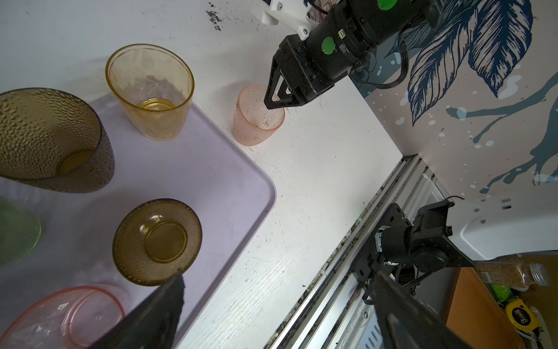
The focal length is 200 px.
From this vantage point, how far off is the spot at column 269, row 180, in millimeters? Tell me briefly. Maybe 331 millimetres.
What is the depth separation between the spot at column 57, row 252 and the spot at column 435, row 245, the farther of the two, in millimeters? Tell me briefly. by 86 millimetres
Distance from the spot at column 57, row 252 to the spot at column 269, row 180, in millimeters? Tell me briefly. ~262 millimetres
